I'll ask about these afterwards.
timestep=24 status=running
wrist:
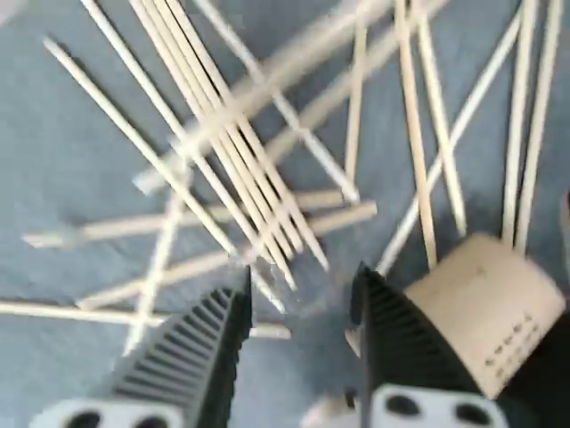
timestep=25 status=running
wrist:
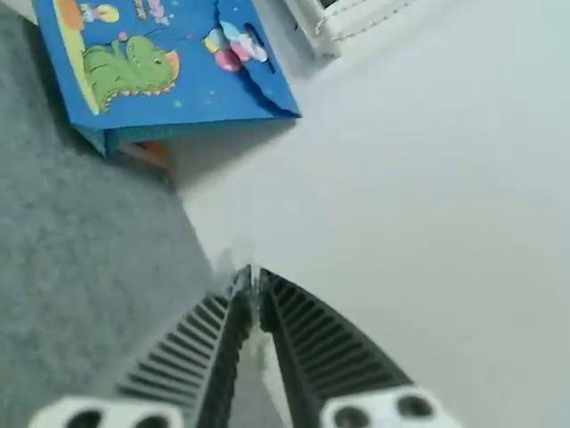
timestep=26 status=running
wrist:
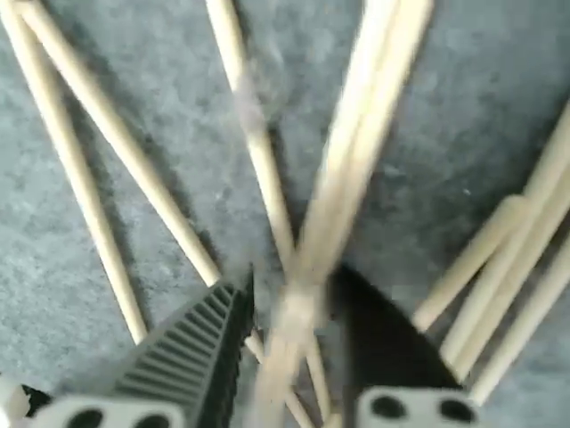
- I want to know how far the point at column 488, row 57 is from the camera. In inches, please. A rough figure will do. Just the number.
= 3
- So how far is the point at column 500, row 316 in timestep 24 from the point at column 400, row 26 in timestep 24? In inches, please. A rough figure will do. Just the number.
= 6
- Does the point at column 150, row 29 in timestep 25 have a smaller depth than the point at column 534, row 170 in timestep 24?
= no
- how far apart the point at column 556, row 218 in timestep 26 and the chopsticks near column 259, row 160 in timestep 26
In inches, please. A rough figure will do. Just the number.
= 3
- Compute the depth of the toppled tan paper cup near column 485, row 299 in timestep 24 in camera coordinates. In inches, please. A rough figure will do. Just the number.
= 7
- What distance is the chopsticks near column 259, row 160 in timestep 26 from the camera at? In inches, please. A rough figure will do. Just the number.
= 4
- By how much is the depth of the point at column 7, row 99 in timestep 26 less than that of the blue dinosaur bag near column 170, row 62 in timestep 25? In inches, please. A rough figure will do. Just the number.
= 13
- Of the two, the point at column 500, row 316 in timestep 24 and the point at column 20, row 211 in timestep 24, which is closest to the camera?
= point at column 500, row 316 in timestep 24
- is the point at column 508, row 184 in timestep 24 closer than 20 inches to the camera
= yes
